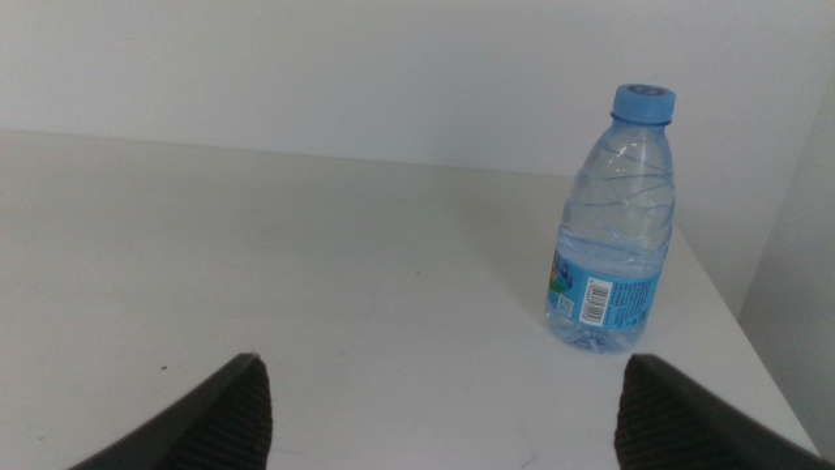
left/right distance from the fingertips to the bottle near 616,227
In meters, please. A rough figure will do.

Right by 0.11 meters.

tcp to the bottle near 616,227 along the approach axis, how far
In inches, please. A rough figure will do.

9 inches.

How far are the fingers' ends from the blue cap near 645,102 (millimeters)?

251 millimeters.

